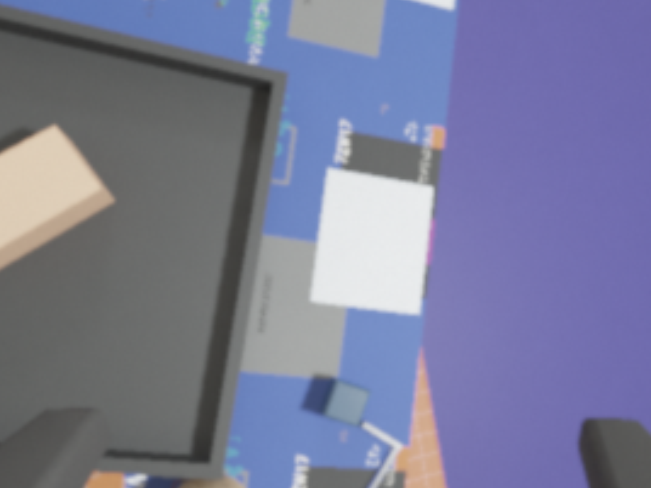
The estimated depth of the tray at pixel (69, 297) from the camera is 12.2 in.
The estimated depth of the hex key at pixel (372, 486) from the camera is 12.5 in.
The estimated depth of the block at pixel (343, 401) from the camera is 12.0 in.
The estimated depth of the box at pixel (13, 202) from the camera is 11.0 in.
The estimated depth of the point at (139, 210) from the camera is 12.5 in.
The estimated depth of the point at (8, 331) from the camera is 12.0 in.
